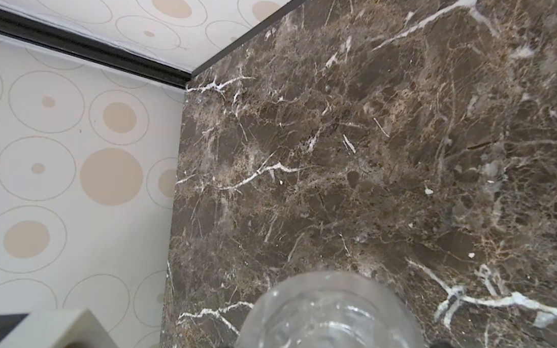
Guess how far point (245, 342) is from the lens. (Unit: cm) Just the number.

9.3

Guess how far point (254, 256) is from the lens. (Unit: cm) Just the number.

46.1

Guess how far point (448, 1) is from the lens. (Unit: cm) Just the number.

26.7

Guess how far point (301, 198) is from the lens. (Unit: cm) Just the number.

39.8

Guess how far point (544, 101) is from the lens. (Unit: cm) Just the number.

20.1

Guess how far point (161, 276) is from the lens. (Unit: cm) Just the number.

76.3

